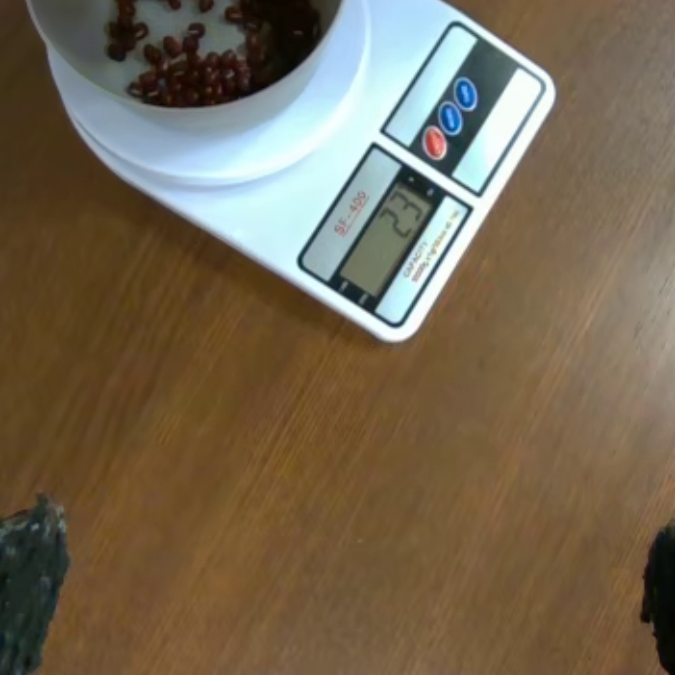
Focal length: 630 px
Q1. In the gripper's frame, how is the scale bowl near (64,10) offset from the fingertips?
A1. 11.8 centimetres left, 7.8 centimetres up, 20.1 centimetres forward.

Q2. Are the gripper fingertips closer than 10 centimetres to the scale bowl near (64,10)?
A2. No.

